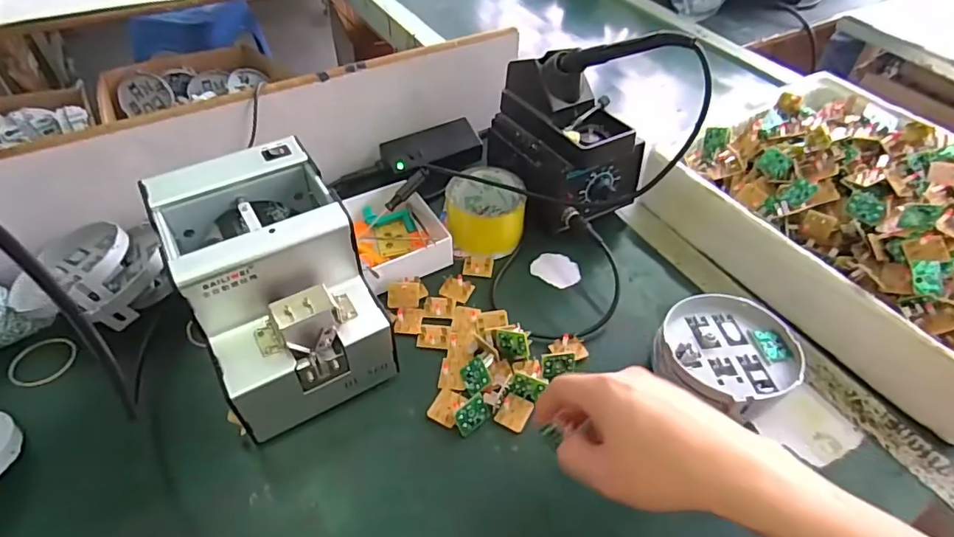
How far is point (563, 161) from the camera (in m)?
0.51
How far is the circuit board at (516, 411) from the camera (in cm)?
43.4
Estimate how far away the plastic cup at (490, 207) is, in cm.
56.6
